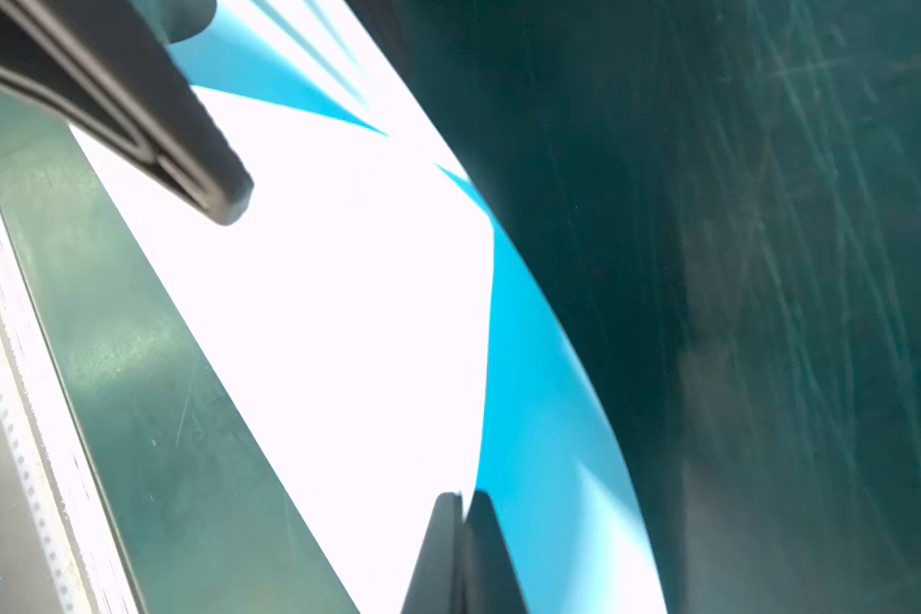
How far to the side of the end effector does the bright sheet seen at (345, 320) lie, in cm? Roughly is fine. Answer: 3 centimetres left.
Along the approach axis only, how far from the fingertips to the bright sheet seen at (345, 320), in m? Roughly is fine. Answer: About 0.06 metres.
